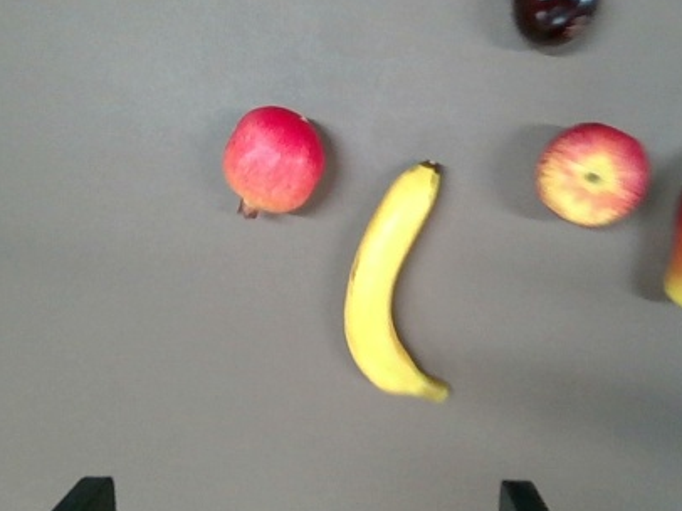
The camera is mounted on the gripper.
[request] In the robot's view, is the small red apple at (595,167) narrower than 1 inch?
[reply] No.
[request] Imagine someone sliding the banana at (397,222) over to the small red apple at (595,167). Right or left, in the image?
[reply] Right.
